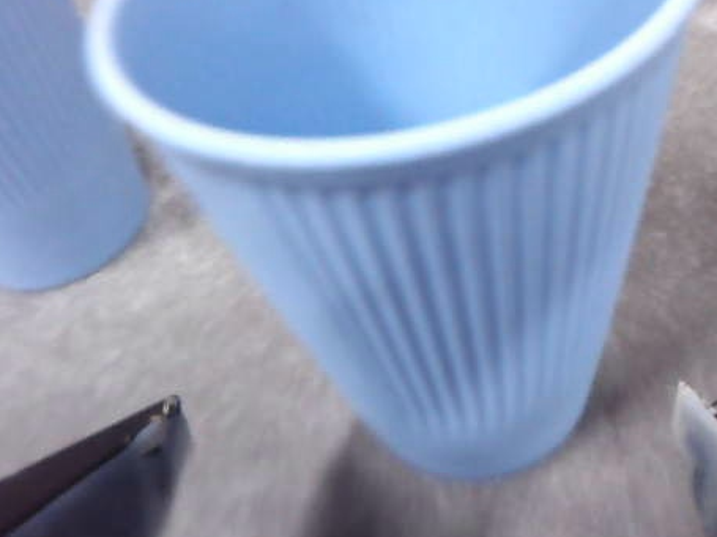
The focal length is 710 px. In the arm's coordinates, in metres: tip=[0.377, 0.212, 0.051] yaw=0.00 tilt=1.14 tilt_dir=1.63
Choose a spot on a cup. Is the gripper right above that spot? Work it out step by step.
Cup: at (445, 266)
Spot straight below the gripper: (438, 418)
Gap right in the image: about 0.006 m
Gap up in the image: about -0.010 m, ignoring height (the point only appears above the landing spot because of the viewpoint)
Image right, in the arm's axes = (cos(yaw), sin(yaw)) = (cos(0.00), sin(0.00)) = (1.000, 0.000)
Image up, in the arm's axes = (-sin(yaw), cos(yaw)) = (0.000, 1.000)
Move = gap right * image right + gap up * image up = 0.006 * (1.000, 0.000) + (-0.010) * (0.000, 1.000) = (0.006, -0.010) m
Goal = tip + move = (0.377, 0.212) + (0.006, -0.010) = (0.383, 0.202) m
Length of the move = sqrt(0.006^2 + (-0.010)^2) = 0.012 m
Lined up (within 0.02 m)? 0.012 < 0.02, so yes
